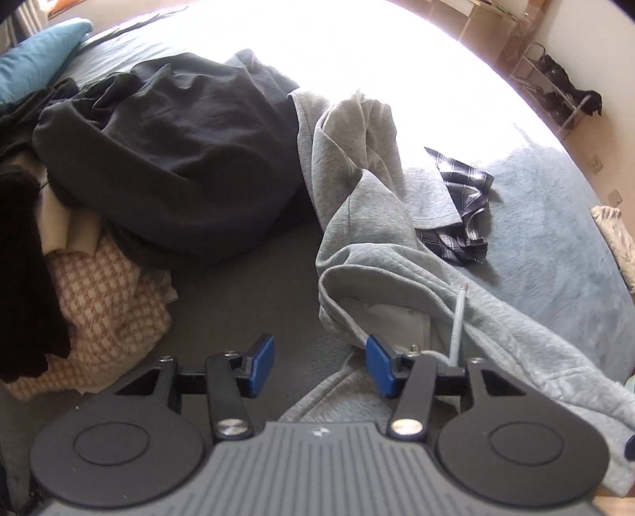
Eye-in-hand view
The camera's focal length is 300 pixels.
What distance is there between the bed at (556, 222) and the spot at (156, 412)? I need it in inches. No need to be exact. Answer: I'd say 26 inches.
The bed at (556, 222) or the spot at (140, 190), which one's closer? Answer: The spot at (140, 190) is nearer.
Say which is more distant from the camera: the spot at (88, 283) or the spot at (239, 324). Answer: The spot at (239, 324) is further away.
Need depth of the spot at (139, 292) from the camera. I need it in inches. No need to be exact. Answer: Maybe 11 inches.
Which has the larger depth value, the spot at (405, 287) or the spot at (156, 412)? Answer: My answer is the spot at (405, 287).
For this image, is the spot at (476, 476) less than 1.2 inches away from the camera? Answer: no
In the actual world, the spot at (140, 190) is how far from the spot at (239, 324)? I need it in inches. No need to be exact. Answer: Approximately 7 inches.
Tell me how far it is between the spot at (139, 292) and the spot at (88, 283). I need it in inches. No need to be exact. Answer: Around 3 inches, point to point.
